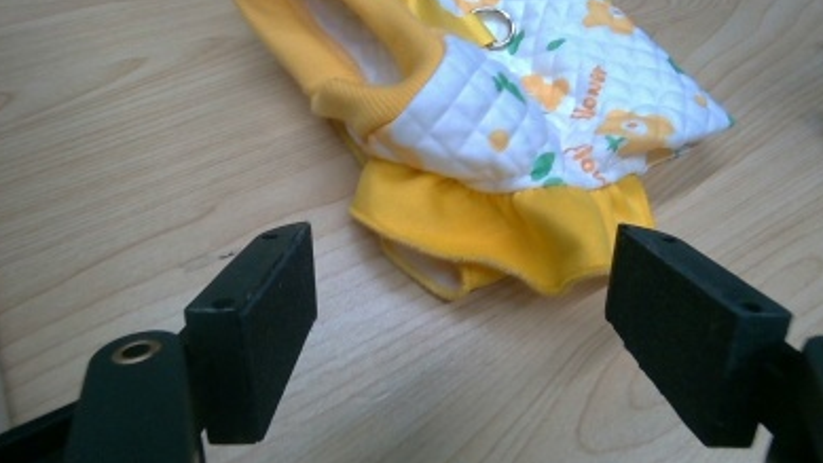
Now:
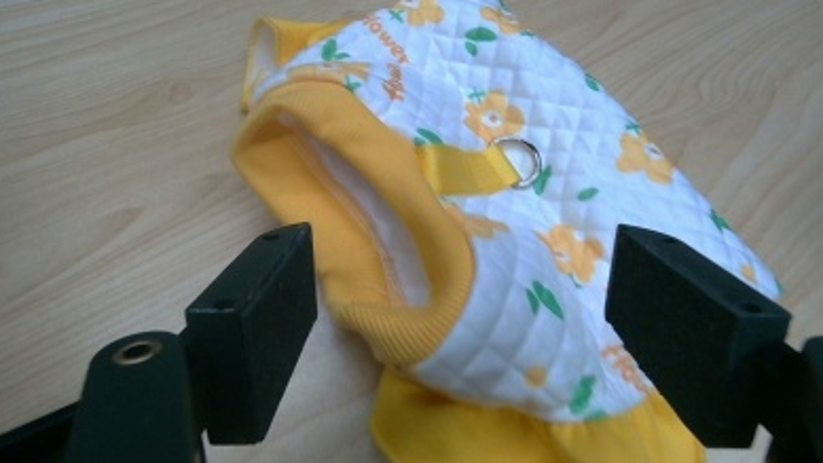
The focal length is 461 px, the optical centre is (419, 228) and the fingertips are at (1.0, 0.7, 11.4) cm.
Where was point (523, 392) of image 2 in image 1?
[487, 153]
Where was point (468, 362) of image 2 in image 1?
[437, 119]
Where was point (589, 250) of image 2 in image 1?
[556, 89]
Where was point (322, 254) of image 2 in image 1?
[310, 76]
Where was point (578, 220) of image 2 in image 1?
[547, 68]
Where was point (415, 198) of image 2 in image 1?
[394, 14]
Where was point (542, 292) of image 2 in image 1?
[507, 83]
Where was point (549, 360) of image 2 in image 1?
[510, 129]
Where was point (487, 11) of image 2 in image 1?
out of view
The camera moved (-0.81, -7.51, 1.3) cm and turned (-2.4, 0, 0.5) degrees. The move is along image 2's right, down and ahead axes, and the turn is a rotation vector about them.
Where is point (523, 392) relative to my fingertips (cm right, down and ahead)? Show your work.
Match in image 1: (487, 153)
Lens distortion: small
Without the rotation = (487, 153) rotated by (2.4, 0, -0.5) degrees = (487, 132)
Parallax in y = 132 − 392 = -260 px
Pixels from centre = 132 − 228 = -96 px
Depth = (focal length × move down − pixels from centre × move ahead) / parallax = (461 × (-7.51) − (-96) × 1.3) / (-260) = (-3462.11 − (-124.8)) / (-260) = -3337.31 / (-260) = 12.8 cm
Right of the camera = (x − centre x) × depth / focal length = (523 − 419) × 12.8 / 461 = 2.9 cm
Down from the camera = (y − centre y) × depth / focal length = (392 − 228) × 12.8 / 461 = 4.6 cm
Offset = (right, down, depth) − fingertips = (2.9, 4.6, 12.8) − (1.0, 0.7, 11.4) = (1.9, 3.9, 1.4) cm
Would the fingertips close on that exact spot? no
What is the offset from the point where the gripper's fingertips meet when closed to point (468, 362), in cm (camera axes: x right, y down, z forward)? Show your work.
Match in image 1: (437, 119)
Lens distortion: small
Without the rotation = (437, 119) rotated by (2.4, 0, -0.5) degrees = (436, 98)
Parallax in y = 98 − 362 = -264 px
Pixels from centre = 98 − 228 = -130 px
Depth = (focal length × move down − pixels from centre × move ahead) / parallax = (461 × (-7.51) − (-130) × 1.3) / (-264) = (-3462.11 − (-169)) / (-264) = -3293.11 / (-264) = 12.5 cm
Right of the camera = (x − centre x) × depth / focal length = (468 − 419) × 12.5 / 461 = 1.3 cm
Down from the camera = (y − centre y) × depth / focal length = (362 − 228) × 12.5 / 461 = 3.6 cm
Offset = (right, down, depth) − fingertips = (1.3, 3.6, 12.5) − (1.0, 0.7, 11.4) = (0.3, 2.9, 1.1) cm
Would the fingertips close on that exact spot? no
